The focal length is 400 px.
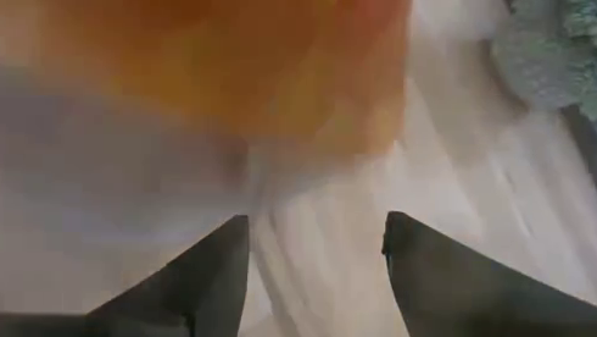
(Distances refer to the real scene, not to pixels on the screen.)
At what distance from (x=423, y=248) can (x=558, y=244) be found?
0.320 m

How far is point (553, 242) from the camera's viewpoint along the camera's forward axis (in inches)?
13.19

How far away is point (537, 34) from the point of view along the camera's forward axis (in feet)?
0.993

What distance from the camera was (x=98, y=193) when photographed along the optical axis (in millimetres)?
173

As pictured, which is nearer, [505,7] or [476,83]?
[476,83]

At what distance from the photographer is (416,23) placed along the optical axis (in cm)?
32.7

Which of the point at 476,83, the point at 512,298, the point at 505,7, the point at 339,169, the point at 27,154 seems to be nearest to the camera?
the point at 512,298

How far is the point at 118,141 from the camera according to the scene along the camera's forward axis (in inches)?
7.21

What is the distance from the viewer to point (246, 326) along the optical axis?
0.623 ft

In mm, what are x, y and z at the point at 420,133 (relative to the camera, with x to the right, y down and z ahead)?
(88, -25, 291)

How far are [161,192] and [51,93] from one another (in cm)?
6.7

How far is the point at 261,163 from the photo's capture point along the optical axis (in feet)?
0.717

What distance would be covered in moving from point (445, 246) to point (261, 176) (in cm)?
14.2

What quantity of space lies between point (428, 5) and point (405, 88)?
0.326ft

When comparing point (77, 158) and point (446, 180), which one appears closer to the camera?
point (77, 158)

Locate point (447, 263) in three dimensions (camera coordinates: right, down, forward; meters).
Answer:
(0.028, 0.018, 0.076)

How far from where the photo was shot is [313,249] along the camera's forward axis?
22.0cm

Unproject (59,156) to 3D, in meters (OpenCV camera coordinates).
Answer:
(-0.106, -0.005, 0.168)

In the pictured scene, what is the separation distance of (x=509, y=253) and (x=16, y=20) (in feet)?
1.124

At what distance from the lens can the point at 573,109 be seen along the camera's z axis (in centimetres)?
41.1

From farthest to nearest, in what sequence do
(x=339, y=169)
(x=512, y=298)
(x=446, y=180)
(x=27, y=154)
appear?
(x=446, y=180) > (x=339, y=169) > (x=27, y=154) > (x=512, y=298)

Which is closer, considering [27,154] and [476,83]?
[27,154]

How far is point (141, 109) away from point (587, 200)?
1.315 feet
